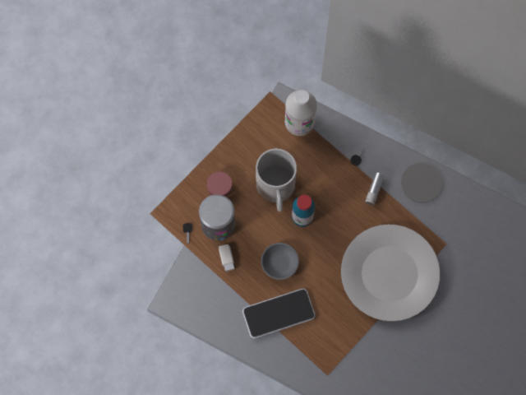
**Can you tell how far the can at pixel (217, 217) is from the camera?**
2.61 meters

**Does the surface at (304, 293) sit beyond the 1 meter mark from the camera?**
yes

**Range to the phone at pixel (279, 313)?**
2.66 meters

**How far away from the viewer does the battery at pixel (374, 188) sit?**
2.72 meters

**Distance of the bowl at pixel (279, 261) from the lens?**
2.69 meters

